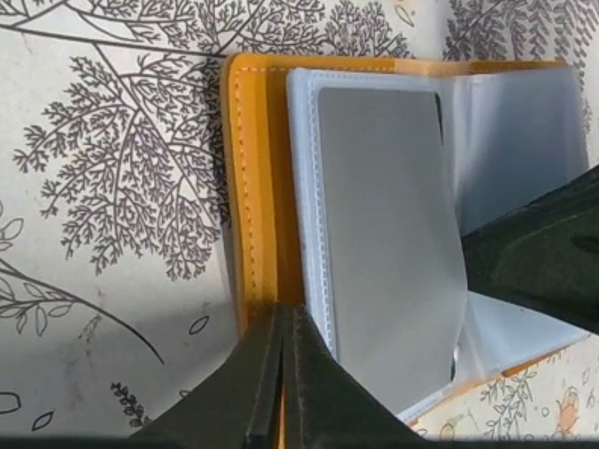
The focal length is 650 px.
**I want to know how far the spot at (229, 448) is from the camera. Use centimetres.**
About 7.2 centimetres

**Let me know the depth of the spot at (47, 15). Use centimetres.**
About 11.8 centimetres

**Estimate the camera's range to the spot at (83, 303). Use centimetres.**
About 12.2 centimetres

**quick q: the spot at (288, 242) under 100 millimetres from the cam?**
No

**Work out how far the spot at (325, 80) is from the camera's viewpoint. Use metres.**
About 0.147 metres

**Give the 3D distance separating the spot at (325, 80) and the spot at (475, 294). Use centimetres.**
About 8.5 centimetres

